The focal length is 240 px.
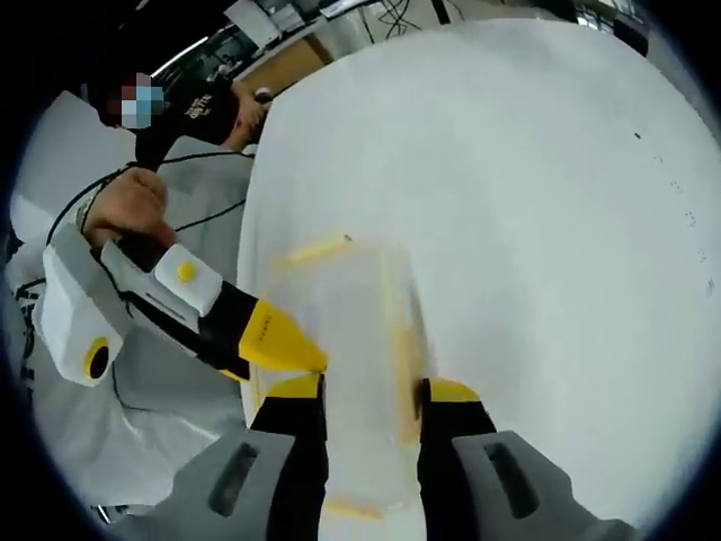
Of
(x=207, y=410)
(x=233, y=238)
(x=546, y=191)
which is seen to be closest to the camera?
(x=546, y=191)

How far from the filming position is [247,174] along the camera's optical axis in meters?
0.387

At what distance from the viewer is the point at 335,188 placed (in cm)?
26.3

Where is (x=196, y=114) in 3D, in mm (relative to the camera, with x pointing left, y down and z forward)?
(596, -552, 518)

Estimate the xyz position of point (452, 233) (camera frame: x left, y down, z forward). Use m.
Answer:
(-0.071, -0.034, 0.193)

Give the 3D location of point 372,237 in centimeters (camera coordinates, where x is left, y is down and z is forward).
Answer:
(-0.3, -3.5, 22.4)

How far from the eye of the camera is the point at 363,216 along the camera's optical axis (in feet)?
0.770

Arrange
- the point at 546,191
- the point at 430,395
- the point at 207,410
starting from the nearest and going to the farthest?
1. the point at 430,395
2. the point at 546,191
3. the point at 207,410

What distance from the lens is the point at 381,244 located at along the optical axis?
218 millimetres

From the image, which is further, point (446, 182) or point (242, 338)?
point (446, 182)

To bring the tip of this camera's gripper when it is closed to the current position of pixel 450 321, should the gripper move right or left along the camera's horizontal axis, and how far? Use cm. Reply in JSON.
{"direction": "right", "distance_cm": 5.1}

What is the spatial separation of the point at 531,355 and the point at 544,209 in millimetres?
124

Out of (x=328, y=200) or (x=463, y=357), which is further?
(x=328, y=200)

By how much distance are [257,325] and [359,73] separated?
0.479 meters

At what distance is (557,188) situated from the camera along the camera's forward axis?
15.8cm

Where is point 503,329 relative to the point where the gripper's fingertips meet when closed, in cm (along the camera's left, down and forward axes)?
(-9.0, -1.3, 2.9)

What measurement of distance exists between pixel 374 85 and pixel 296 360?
0.411 meters

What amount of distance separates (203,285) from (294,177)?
0.264m

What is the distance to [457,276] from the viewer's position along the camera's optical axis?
0.182 m

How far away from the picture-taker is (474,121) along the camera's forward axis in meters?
0.211

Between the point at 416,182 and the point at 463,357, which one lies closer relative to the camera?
the point at 463,357

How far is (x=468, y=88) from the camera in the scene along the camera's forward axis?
0.747ft

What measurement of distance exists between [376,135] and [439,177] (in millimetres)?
111

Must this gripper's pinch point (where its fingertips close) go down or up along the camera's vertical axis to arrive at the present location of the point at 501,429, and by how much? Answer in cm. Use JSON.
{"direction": "down", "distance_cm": 6.4}

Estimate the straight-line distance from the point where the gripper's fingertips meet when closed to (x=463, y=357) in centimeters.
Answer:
7.1

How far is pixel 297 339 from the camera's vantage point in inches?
4.22

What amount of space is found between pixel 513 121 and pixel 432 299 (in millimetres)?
223
